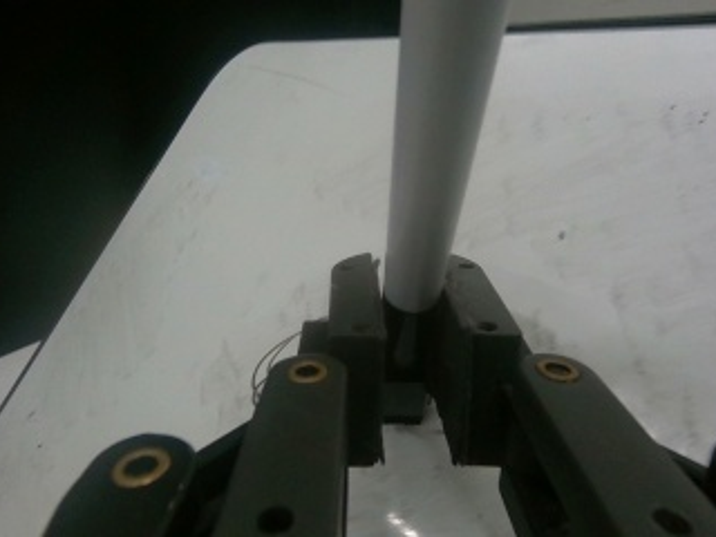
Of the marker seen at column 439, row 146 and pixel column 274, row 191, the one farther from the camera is pixel column 274, row 191.
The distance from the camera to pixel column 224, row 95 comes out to 24.9 centimeters.
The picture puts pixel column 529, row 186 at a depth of 12.5 centimeters.
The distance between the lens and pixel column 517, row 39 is 15.0 centimeters.
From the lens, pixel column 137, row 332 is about 20.0 centimeters away.
